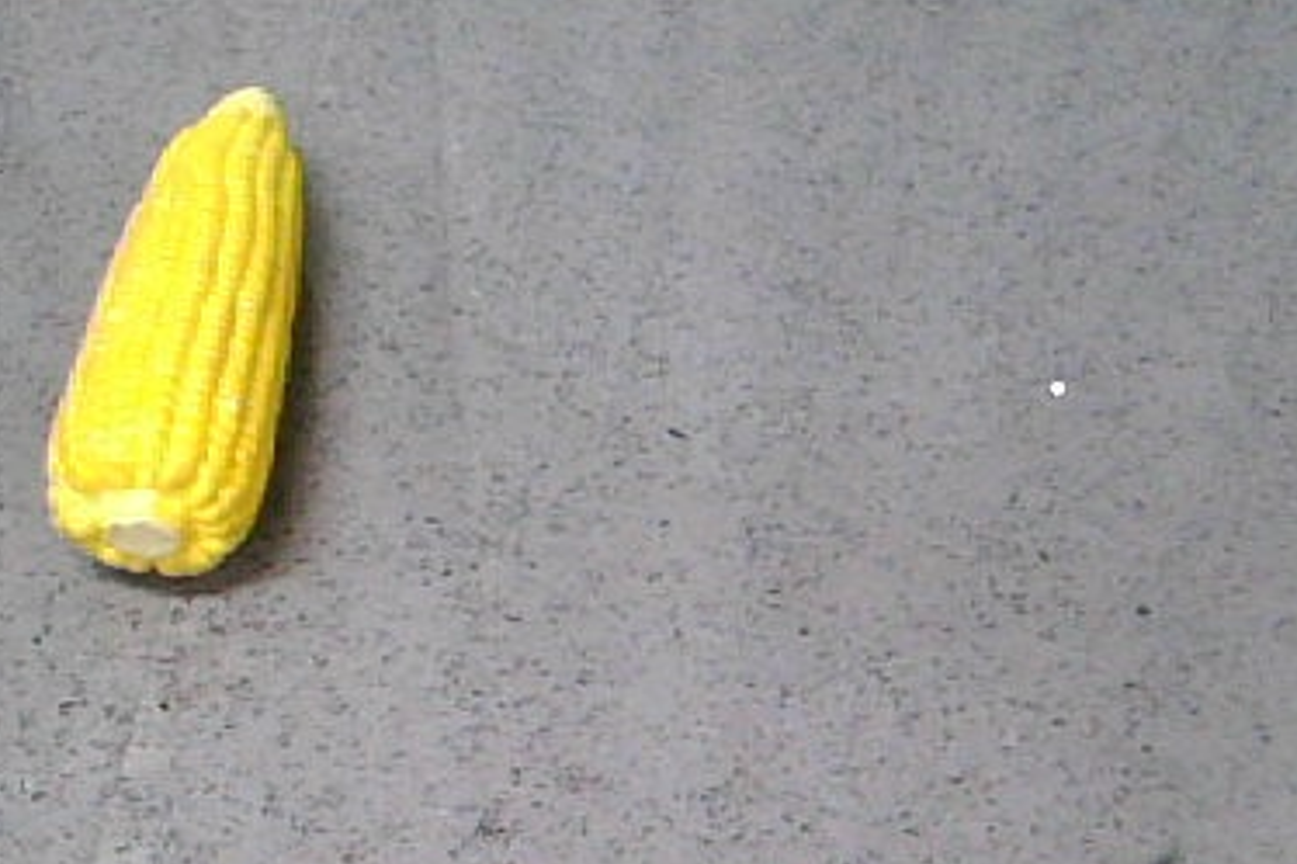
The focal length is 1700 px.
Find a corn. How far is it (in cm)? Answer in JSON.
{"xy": [164, 421], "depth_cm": 39.3}
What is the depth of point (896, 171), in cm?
53.9
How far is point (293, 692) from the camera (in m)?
0.397
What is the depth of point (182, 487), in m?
0.390
